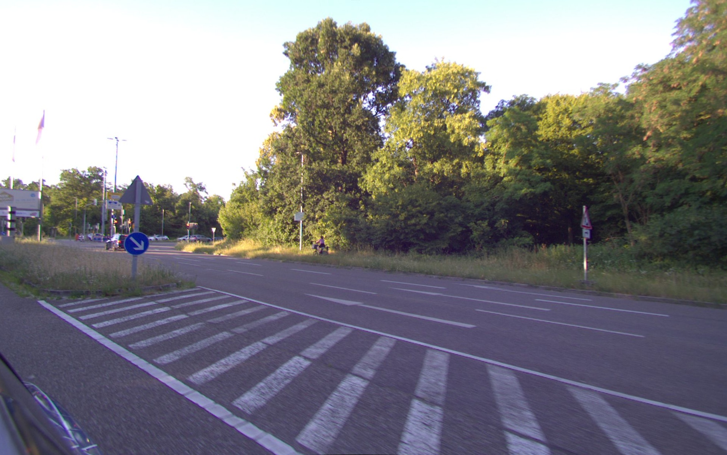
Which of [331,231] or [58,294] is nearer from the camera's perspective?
[58,294]

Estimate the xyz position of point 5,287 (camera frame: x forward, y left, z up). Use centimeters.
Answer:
(1024, 954, -161)

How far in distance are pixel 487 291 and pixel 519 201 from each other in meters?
16.5

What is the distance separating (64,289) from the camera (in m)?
8.92

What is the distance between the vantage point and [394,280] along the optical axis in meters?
16.0

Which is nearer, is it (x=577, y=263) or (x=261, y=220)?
(x=577, y=263)

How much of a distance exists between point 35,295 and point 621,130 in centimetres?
2679

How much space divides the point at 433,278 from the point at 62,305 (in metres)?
13.6

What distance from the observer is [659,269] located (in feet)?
52.9

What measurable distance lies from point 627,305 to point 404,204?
16.3 m

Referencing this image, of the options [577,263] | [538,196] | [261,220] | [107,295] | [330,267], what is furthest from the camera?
[261,220]

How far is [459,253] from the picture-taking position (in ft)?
93.5

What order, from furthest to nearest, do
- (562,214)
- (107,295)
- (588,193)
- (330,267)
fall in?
(562,214)
(588,193)
(330,267)
(107,295)

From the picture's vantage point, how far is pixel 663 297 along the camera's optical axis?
1176cm

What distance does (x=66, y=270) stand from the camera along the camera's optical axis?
32.9 ft

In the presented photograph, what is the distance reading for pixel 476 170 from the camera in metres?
28.4

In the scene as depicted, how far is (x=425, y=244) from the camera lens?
2605cm

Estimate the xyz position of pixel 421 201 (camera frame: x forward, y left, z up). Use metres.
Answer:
(26.58, -4.47, 1.67)

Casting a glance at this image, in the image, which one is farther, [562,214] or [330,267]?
[562,214]

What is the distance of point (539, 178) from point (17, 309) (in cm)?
2614

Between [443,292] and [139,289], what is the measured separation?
8566mm

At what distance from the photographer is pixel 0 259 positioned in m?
14.3

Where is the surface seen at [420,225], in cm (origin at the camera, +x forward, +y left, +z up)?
(3020, -496, 6)
